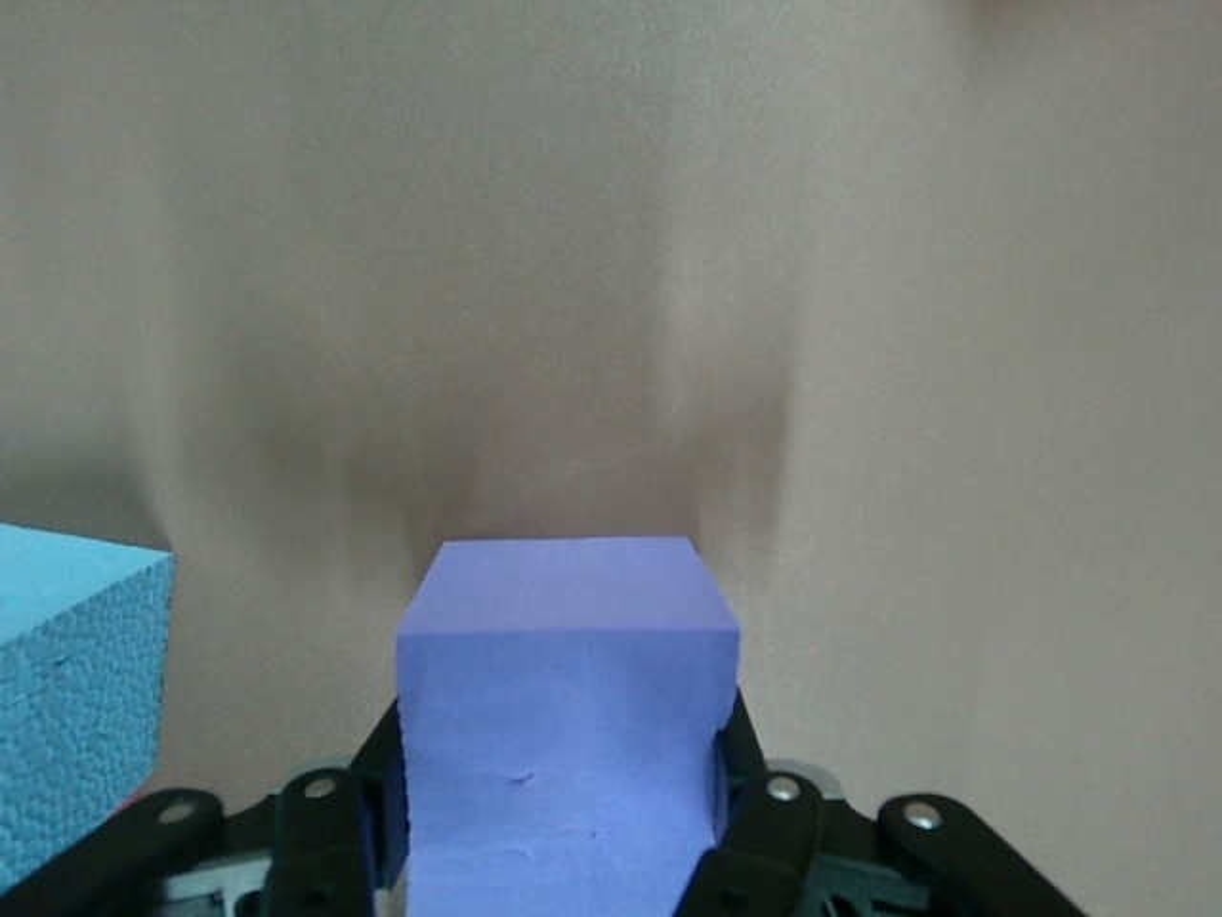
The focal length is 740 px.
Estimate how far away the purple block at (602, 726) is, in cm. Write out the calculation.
Actual size ≈ 5.5 cm
Opposite edges: (403, 726), (720, 726)
Apparent size = 720 − 403 = 317 px
Depth = focal length × actual size / apparent size = 740 × 5.5 / 317 = 12.8 cm
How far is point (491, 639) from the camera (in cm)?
12.5
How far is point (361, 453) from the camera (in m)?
0.18
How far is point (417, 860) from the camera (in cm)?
12.9
